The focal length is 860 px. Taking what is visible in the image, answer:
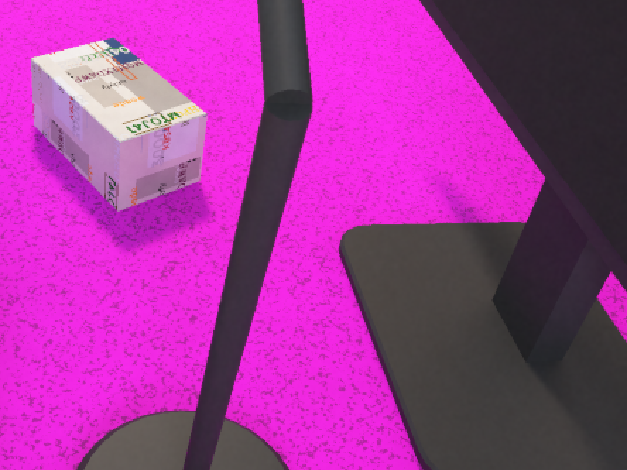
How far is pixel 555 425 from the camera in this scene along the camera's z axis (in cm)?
51.9

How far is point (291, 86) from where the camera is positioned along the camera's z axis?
205 mm

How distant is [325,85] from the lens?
796mm

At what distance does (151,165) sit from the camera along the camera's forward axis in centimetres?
60.7

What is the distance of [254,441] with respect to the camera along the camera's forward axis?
460mm

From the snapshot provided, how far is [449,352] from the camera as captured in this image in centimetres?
54.9

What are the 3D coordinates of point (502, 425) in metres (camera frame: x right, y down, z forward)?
(0.108, 0.111, 0.512)

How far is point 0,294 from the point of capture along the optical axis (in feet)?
1.739

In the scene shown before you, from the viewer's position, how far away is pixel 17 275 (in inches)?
21.45

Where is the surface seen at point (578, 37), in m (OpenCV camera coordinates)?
(0.140, -0.106, 0.477)

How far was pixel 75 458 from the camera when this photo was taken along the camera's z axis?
45.1 cm
